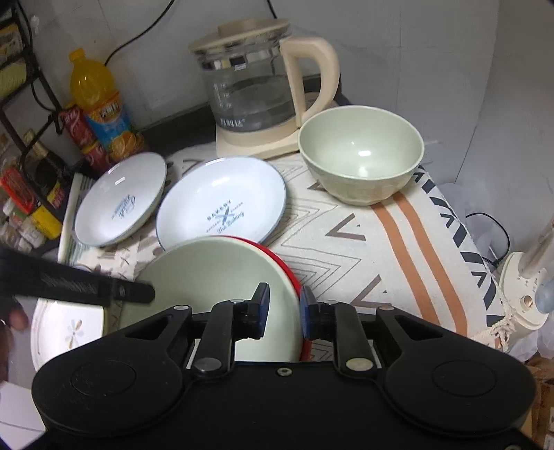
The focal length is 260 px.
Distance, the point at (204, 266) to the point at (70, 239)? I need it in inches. Roughly 12.9 in.
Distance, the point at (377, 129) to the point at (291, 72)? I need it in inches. Roughly 5.5 in.
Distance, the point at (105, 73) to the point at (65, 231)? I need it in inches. Roughly 10.9 in.
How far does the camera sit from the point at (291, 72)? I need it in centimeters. Its depth is about 29.6 cm.
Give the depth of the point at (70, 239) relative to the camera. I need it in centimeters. The point at (70, 239) sits about 32.8 cm away.
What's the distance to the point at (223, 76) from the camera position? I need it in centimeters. It's about 28.2 cm away.
